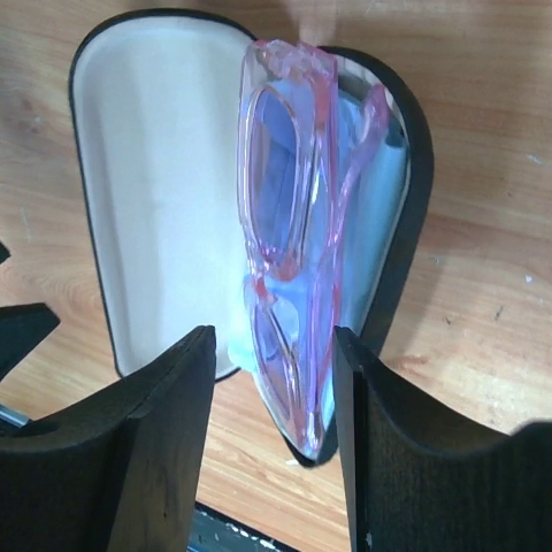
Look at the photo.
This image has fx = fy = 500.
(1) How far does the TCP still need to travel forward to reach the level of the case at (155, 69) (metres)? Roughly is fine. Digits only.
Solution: 0.06
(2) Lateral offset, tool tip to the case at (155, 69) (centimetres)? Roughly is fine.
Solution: left 3
